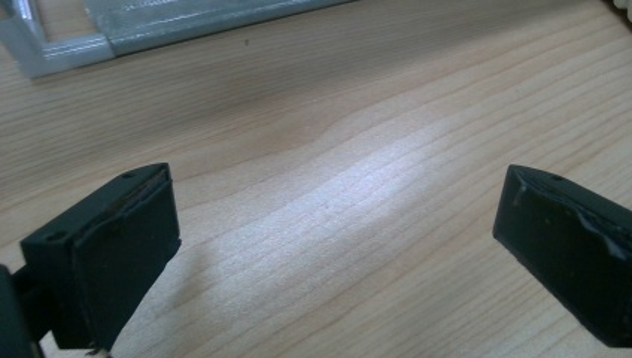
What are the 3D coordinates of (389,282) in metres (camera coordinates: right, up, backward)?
(0.028, -0.039, -0.120)

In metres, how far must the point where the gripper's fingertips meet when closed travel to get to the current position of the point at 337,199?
0.021

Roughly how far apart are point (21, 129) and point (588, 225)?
0.612 ft

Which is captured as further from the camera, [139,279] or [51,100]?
[51,100]

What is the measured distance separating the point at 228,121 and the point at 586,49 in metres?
0.232

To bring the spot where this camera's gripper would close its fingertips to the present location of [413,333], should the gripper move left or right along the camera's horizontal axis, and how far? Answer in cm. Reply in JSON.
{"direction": "right", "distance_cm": 2.4}

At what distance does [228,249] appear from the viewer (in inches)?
4.63

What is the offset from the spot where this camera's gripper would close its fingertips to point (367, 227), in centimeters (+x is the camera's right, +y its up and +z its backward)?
(1.0, -1.3, -1.7)

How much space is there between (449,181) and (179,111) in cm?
12.5

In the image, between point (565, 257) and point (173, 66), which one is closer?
point (565, 257)

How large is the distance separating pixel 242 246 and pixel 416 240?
0.068m

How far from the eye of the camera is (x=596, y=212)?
64 millimetres

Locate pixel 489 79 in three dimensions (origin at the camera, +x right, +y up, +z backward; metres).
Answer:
(0.100, 0.056, -0.182)

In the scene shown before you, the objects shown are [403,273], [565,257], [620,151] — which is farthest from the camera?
[620,151]

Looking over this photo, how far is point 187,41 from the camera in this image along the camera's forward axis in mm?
165

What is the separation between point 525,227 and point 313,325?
0.071 m

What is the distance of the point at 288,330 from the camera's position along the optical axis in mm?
107

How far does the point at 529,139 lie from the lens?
16.4cm

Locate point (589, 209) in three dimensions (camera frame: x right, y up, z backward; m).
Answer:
(0.056, -0.006, -0.065)

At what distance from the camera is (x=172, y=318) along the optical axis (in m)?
0.104

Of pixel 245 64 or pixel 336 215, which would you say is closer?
pixel 336 215

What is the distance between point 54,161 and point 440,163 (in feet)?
0.529

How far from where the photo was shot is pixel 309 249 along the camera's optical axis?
122 millimetres

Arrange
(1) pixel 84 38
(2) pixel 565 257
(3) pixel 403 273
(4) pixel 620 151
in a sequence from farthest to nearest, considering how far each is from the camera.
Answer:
1. (4) pixel 620 151
2. (1) pixel 84 38
3. (3) pixel 403 273
4. (2) pixel 565 257

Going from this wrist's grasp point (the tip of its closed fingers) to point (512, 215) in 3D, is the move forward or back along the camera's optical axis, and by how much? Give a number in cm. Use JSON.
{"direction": "back", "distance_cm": 2.8}

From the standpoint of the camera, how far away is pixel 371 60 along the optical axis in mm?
176

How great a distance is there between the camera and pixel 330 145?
0.146 metres
